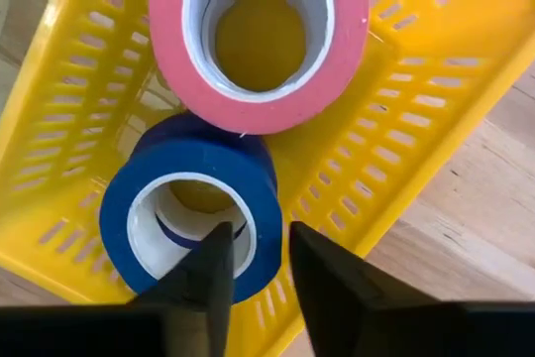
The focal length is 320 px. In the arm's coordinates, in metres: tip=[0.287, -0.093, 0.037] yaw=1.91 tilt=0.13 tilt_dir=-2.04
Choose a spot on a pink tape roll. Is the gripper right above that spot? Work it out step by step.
Pink tape roll: pixel (243, 110)
Spot straight below the gripper: (265, 233)
Offset right in the image ≈ -0.007 m
Offset up in the image ≈ 0.042 m
Image right, in the arm's axes = (cos(yaw), sin(yaw)) = (cos(1.91), sin(1.91)) = (-0.333, 0.943)
Image up, in the arm's axes = (-sin(yaw), cos(yaw)) = (-0.943, -0.333)
Move = offset right * image right + offset up * image up = -0.007 * (-0.333, 0.943) + 0.042 * (-0.943, -0.333) = (-0.037, -0.021) m
Target = tip + move = (0.287, -0.093) + (-0.037, -0.021) = (0.250, -0.114) m
Length of the move = sqrt((-0.037)^2 + (-0.021)^2) = 0.043 m
Lined up (within 0.02 m)? 0.043 >= 0.02, so no
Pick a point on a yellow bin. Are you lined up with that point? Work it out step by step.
Yellow bin: pixel (452, 49)
Spot straight below the gripper: (265, 233)
Offset right in the image ≈ 0.059 m
Offset up in the image ≈ 0.061 m
Image right, in the arm's axes = (cos(yaw), sin(yaw)) = (cos(1.91), sin(1.91)) = (-0.333, 0.943)
Image up, in the arm's axes = (-sin(yaw), cos(yaw)) = (-0.943, -0.333)
Move = offset right * image right + offset up * image up = 0.059 * (-0.333, 0.943) + 0.061 * (-0.943, -0.333) = (-0.077, 0.035) m
Target = tip + move = (0.287, -0.093) + (-0.077, 0.035) = (0.210, -0.058) m
Length of the move = sqrt((-0.077)^2 + 0.035^2) = 0.085 m
Lined up (within 0.02 m)? 0.085 >= 0.02, so no
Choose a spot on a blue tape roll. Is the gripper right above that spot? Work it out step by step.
Blue tape roll: pixel (185, 150)
Spot straight below the gripper: (265, 233)
Offset right in the image ≈ -0.024 m
Offset up in the image ≈ 0.030 m
Image right, in the arm's axes = (cos(yaw), sin(yaw)) = (cos(1.91), sin(1.91)) = (-0.333, 0.943)
Image up, in the arm's axes = (-sin(yaw), cos(yaw)) = (-0.943, -0.333)
Move = offset right * image right + offset up * image up = -0.024 * (-0.333, 0.943) + 0.030 * (-0.943, -0.333) = (-0.020, -0.033) m
Target = tip + move = (0.287, -0.093) + (-0.020, -0.033) = (0.267, -0.126) m
Length of the move = sqrt((-0.020)^2 + (-0.033)^2) = 0.039 m
Lined up (within 0.02 m)? 0.039 >= 0.02, so no
